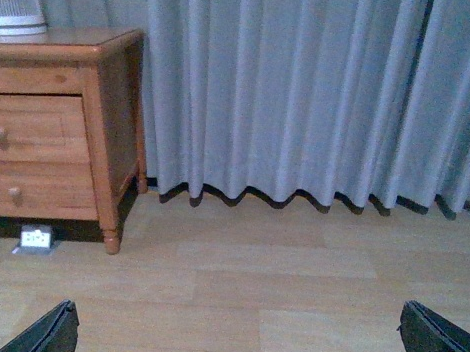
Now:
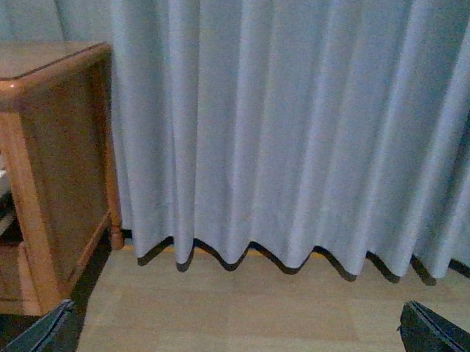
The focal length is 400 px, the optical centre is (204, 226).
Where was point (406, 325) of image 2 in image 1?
on the gripper
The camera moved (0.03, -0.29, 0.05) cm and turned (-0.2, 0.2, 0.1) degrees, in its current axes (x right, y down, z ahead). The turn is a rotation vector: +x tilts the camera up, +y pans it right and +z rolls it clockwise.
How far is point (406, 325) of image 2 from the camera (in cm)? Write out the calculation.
Same point in image 1: it moves with the camera, so can't triangulate
Depth by eye: about 9.9 cm
